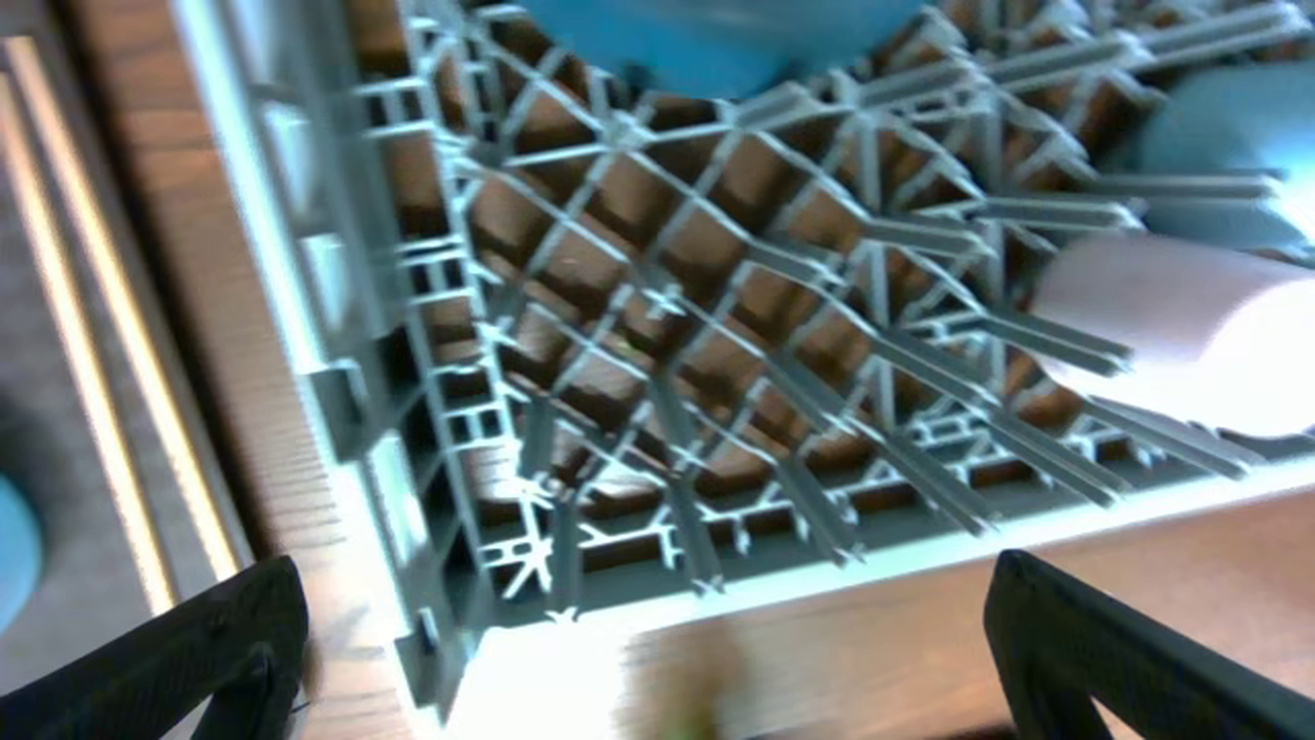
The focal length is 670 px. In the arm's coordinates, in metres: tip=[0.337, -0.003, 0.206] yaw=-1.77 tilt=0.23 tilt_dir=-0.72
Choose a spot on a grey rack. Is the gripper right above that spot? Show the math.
Grey rack: pixel (496, 473)
Spot straight below the gripper: (598, 345)
Error right in the image ≈ -0.048 m
Error up in the image ≈ -0.064 m
Image right, in the arm's axes = (cos(yaw), sin(yaw)) = (cos(-1.77), sin(-1.77)) = (-0.198, -0.980)
Image up, in the arm's axes = (-sin(yaw), cos(yaw)) = (0.980, -0.198)
Move = error right · image right + error up · image up = -0.048 · (-0.198, -0.980) + (-0.064) · (0.980, -0.198) = (-0.053, 0.060) m
Target = tip + move = (0.337, -0.003) + (-0.053, 0.060) = (0.284, 0.057) m
Length of the move = √((-0.053)² + 0.060²) = 0.080 m
Lined up (within 0.02 m)? 0.080 ≥ 0.02, so no
